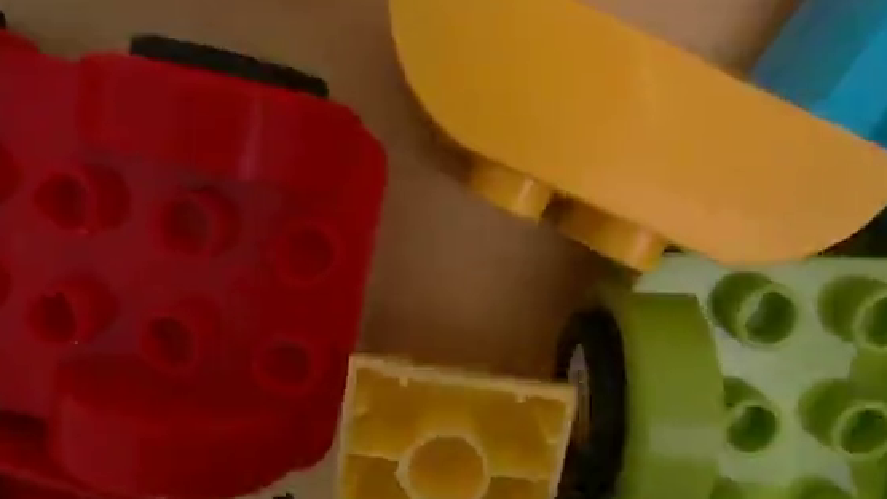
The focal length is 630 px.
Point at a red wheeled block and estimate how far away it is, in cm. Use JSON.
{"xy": [204, 165], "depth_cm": 7.7}
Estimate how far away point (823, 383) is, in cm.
9.0
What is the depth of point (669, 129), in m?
0.073
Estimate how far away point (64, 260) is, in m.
0.086
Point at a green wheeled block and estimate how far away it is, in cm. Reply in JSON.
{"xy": [795, 439], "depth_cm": 9.0}
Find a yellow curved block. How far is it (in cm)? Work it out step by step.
Pixel: (621, 104)
Edges: (391, 30), (831, 245)
Apparent span = √((831 − 391)² + (245 − 30)²) = 490 px
True span ≈ 5.9 cm
Depth = focal length × true span ÷ apparent span = 630 × 5.9 ÷ 490 = 7.6 cm
